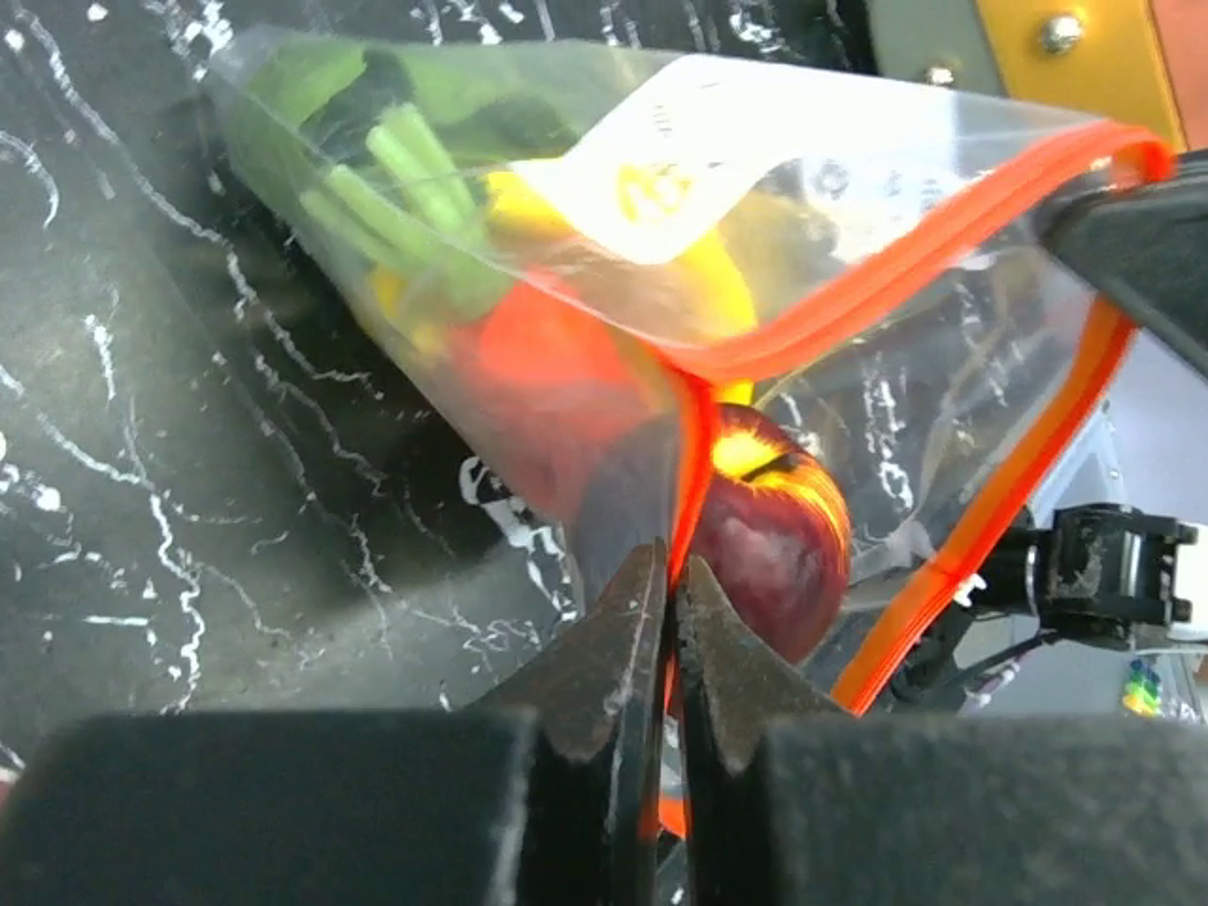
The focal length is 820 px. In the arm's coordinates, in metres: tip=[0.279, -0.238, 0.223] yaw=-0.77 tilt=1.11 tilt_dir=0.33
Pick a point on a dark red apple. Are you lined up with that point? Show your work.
Dark red apple: pixel (774, 518)
Where the gripper would land if it went straight down: (296, 532)
Error right in the image ≈ 0.048 m
Error up in the image ≈ 0.008 m
Image right, in the arm's axes = (cos(yaw), sin(yaw)) = (cos(-0.77), sin(-0.77)) = (0.718, -0.696)
Image up, in the arm's axes = (-sin(yaw), cos(yaw)) = (0.696, 0.718)
Move = error right × image right + error up × image up = 0.048 × (0.718, -0.696) + 0.008 × (0.696, 0.718) = (0.040, -0.028) m
Goal = tip + move = (0.279, -0.238) + (0.040, -0.028) = (0.319, -0.266) m
Distance to move = √(0.040² + (-0.028)²) = 0.049 m
Lined up (within 0.02 m)? 0.049 ≥ 0.02, so no
